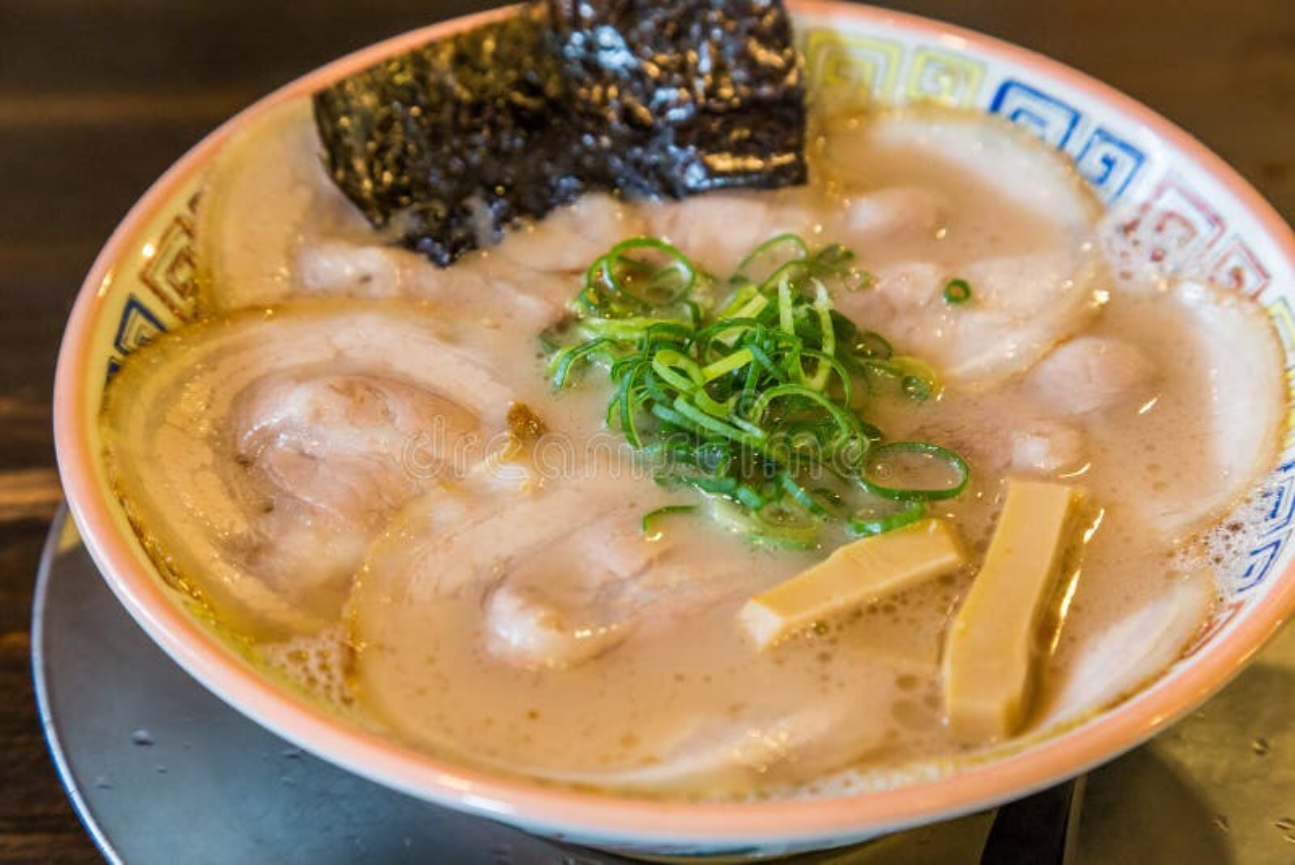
To grasp the bamboo shoot slice at pixel <1006, 614>, what opening width is needed, in inches?
0.4 inches

is the scallion garnish at pixel <756, 391> over 4 inches wide
A. Yes
B. No
B. No

Can you measure the bamboo shoot slice at pixel <1006, 614> to the scallion garnish at pixel <756, 391>?
A. 0.2 inches
B. 1.1 inches
C. 2.3 inches
D. 0.5 inches
C. 2.3 inches

